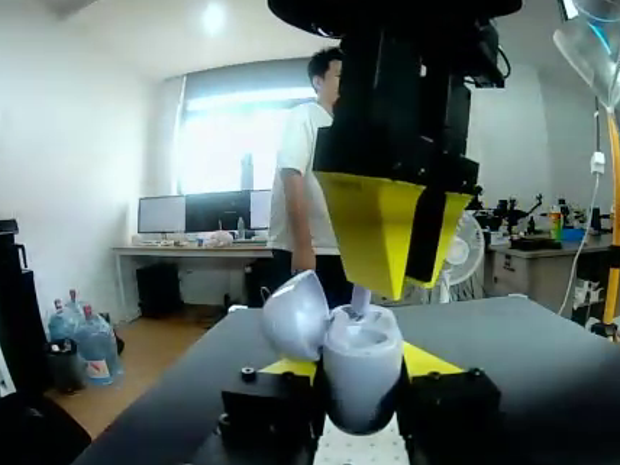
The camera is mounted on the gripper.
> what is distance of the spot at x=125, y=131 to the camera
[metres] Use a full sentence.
The camera's distance to the spot at x=125, y=131 comes out to 2.48 metres.
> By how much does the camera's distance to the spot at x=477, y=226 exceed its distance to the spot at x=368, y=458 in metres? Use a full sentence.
Relative to the spot at x=368, y=458, the spot at x=477, y=226 is further back by 0.88 metres.
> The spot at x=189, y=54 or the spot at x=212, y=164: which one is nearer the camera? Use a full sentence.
In the comparison between the spot at x=189, y=54 and the spot at x=212, y=164, the closer to the camera is the spot at x=189, y=54.
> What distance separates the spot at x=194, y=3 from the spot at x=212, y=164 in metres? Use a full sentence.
distance from the spot at x=194, y=3 to the spot at x=212, y=164 is roughly 1.66 metres
